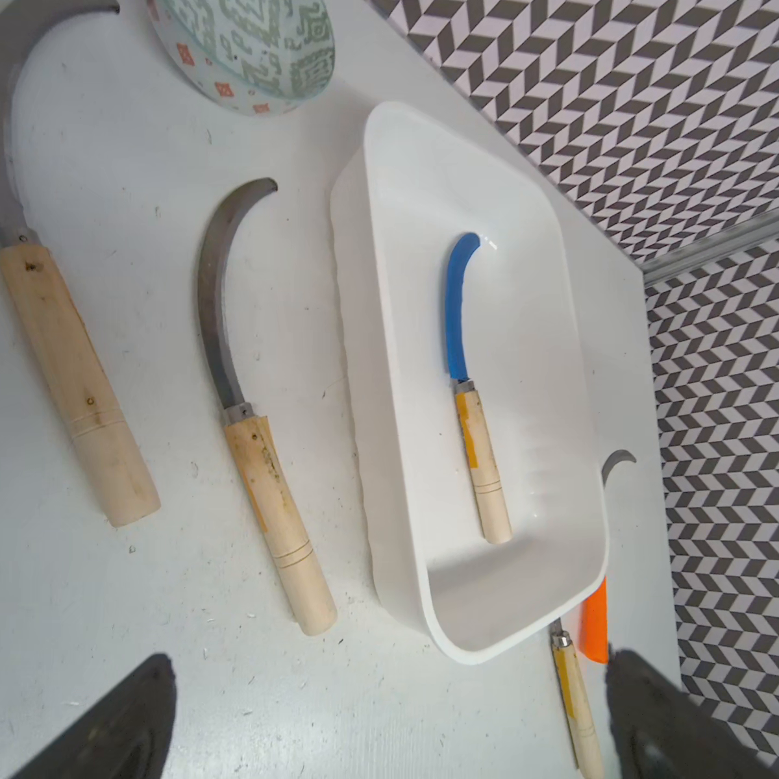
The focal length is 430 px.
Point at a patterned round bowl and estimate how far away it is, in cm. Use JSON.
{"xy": [252, 50], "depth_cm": 29.8}
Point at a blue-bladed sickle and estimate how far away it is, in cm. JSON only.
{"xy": [485, 477], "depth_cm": 39.1}
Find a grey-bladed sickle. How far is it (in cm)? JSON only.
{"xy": [23, 23], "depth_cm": 22.8}
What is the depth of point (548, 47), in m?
0.47
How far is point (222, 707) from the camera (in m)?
0.24
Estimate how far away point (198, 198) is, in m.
0.28
